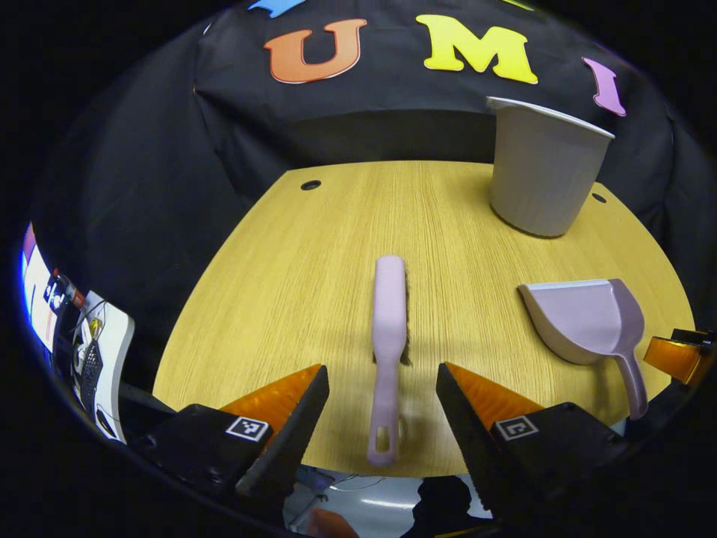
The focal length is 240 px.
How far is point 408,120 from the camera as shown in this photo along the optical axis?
0.639m

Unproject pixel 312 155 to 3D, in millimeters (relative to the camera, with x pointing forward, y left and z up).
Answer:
(765, 177, 465)

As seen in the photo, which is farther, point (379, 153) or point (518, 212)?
point (379, 153)

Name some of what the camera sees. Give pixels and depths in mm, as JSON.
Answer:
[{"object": "desk", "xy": [299, 284], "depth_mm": 370}]

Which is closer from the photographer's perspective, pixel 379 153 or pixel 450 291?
pixel 450 291

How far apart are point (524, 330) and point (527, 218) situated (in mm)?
236

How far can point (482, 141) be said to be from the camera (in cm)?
62.4

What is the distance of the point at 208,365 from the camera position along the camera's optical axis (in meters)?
0.283

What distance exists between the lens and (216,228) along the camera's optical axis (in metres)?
0.930

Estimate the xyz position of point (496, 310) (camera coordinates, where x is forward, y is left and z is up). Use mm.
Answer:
(275, -182, -63)

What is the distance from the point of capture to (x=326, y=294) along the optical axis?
1.136ft

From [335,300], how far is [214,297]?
24.2 cm

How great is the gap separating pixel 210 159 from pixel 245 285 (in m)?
0.776

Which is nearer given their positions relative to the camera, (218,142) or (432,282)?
(432,282)

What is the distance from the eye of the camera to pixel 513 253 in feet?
1.112

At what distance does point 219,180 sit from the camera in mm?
815

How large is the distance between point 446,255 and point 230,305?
371 millimetres

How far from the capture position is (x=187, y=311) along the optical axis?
14.62 inches
